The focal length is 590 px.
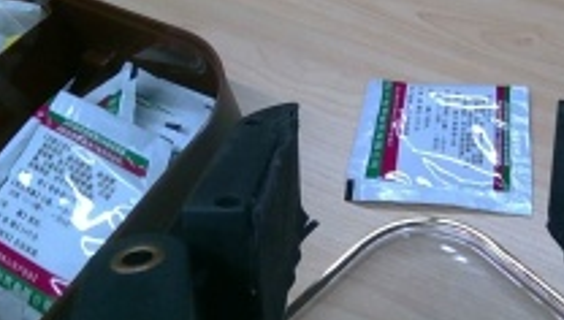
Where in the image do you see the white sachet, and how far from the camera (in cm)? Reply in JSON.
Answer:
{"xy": [443, 147], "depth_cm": 26.9}

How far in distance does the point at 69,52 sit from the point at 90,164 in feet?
0.348

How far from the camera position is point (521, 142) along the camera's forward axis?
0.861 ft

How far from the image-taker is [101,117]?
0.244m

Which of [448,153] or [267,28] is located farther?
[267,28]

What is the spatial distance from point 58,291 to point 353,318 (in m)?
0.107

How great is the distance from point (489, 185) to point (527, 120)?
0.041m

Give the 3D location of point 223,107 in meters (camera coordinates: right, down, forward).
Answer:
(-0.022, -0.021, 0.235)

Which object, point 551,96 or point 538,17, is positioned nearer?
point 551,96

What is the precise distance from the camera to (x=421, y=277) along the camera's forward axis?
0.241 meters

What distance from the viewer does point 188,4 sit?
371 mm

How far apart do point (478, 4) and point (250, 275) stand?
0.292 metres

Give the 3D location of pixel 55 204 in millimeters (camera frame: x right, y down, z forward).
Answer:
(-82, 16, 236)

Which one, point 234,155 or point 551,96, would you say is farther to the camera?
point 551,96

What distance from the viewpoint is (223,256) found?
74 mm

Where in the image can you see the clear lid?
[511,275]

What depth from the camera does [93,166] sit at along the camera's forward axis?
239 mm

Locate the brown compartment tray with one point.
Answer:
(199, 98)

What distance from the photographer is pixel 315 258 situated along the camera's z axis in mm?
257

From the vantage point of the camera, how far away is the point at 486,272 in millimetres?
235
